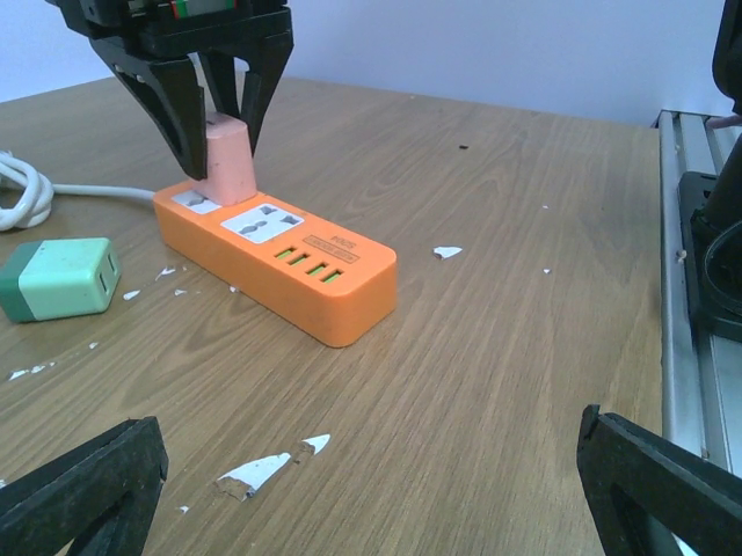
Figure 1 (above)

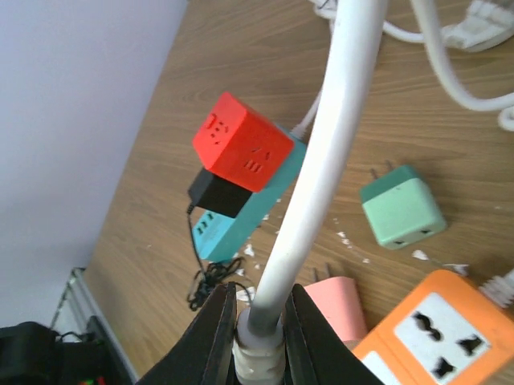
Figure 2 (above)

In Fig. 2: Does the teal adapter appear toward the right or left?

right

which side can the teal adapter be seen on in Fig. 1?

left

